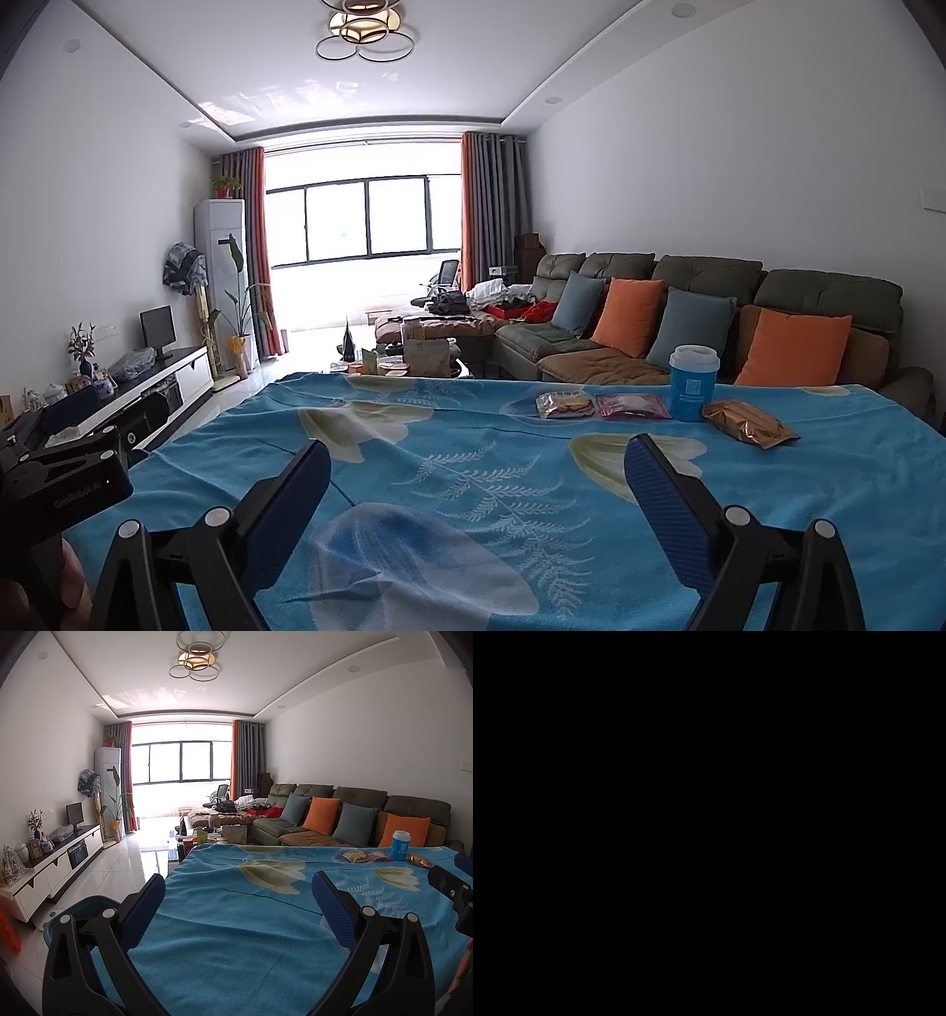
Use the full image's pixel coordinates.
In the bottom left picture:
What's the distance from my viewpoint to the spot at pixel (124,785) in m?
3.1

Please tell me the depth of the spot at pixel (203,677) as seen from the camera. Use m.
1.9

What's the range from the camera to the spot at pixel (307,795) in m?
2.3

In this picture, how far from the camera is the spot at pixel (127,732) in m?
2.9

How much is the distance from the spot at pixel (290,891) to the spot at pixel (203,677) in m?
2.7

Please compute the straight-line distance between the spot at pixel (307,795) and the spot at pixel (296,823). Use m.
0.4

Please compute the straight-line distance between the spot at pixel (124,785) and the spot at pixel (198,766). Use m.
2.0

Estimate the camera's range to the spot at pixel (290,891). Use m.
0.3

